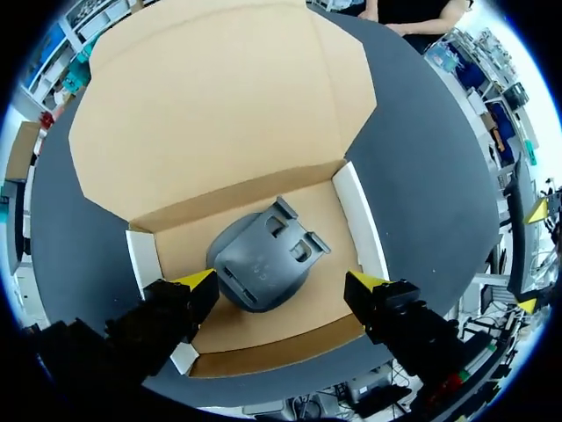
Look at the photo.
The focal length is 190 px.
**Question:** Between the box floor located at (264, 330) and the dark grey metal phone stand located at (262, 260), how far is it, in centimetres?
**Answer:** Approximately 7.4 cm.

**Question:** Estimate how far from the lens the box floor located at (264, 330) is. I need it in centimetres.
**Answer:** About 14.3 cm from the camera.

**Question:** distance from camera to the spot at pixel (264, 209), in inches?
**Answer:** I'd say 6.4 in.

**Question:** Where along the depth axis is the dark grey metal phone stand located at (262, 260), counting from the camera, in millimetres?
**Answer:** Somewhere near 135 mm.

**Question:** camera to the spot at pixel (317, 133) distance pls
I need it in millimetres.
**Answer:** The camera is 124 mm from the spot at pixel (317, 133).

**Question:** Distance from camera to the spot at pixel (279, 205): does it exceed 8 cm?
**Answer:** yes

